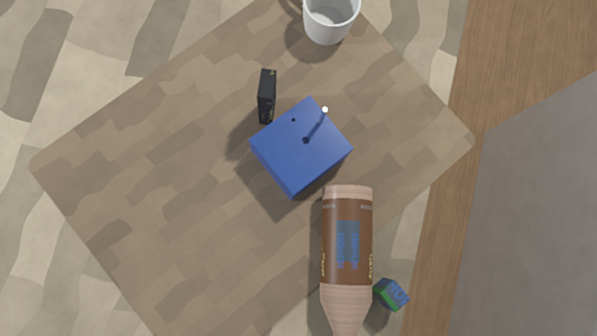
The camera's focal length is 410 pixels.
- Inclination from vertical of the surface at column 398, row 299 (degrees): 90
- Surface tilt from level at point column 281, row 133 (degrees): 0
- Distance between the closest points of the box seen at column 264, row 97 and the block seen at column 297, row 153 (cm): 0.8
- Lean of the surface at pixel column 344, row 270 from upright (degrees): 76
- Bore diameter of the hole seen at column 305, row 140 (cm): 0.9
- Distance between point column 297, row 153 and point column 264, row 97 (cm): 7.7
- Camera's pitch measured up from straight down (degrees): 12
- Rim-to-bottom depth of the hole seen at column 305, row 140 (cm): 0.6
